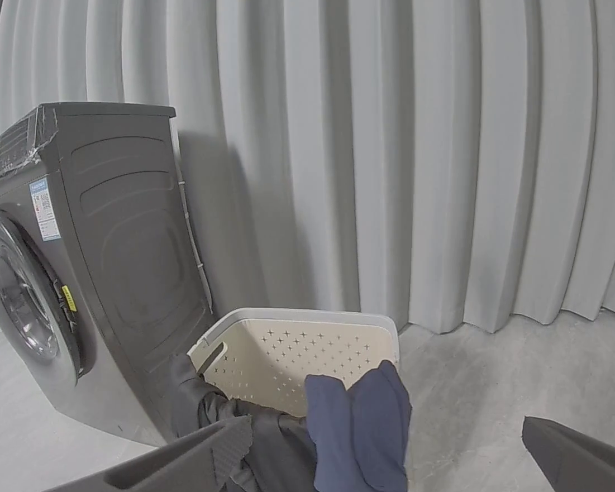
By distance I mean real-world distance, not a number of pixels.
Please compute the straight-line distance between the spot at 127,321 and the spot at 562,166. 1286 millimetres
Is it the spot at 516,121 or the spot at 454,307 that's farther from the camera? The spot at 454,307
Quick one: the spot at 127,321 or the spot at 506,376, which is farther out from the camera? The spot at 506,376
